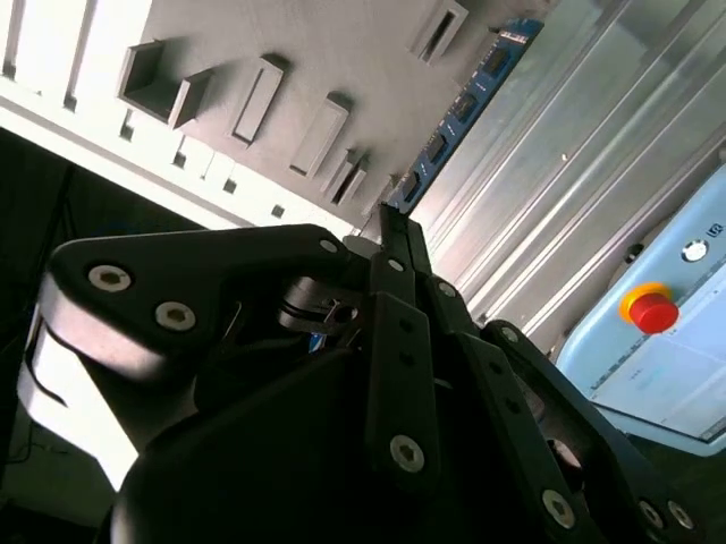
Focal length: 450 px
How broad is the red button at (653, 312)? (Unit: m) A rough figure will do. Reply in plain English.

Measured across, the red button at (653, 312) comes to 0.03 m.

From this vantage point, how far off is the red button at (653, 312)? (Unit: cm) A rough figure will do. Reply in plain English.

The red button at (653, 312) appears at a camera distance of 31 cm.

